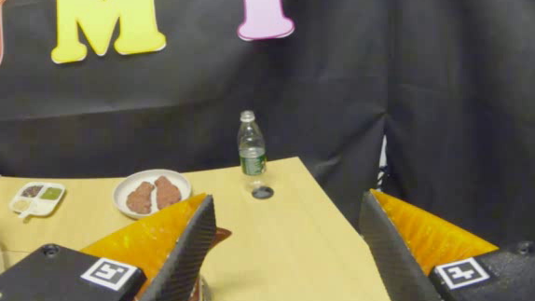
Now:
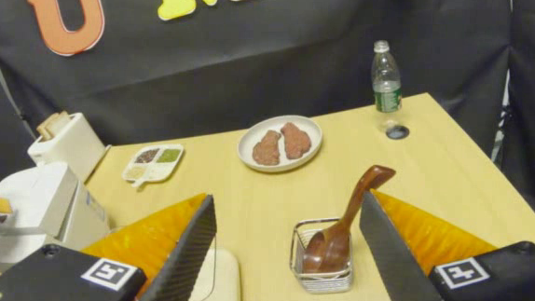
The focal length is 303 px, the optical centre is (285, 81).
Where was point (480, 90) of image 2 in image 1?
[357, 153]
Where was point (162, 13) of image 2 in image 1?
[55, 56]
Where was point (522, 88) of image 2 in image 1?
[397, 152]
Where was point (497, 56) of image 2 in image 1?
[373, 123]
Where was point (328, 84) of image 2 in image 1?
[201, 141]
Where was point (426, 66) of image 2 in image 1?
[302, 130]
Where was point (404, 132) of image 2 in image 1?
[269, 193]
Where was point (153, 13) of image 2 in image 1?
[47, 54]
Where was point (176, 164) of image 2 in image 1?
[58, 202]
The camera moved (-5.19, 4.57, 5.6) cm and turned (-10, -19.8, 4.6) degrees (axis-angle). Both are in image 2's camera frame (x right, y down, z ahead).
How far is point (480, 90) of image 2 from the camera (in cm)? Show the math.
Same point in image 1: (357, 153)
Lens distortion: too large to triangulate
Depth by eye ≈ 88.8 cm
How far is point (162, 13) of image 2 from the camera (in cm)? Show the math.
Same point in image 1: (55, 56)
Lens distortion: too large to triangulate
Depth by eye ≈ 81.9 cm
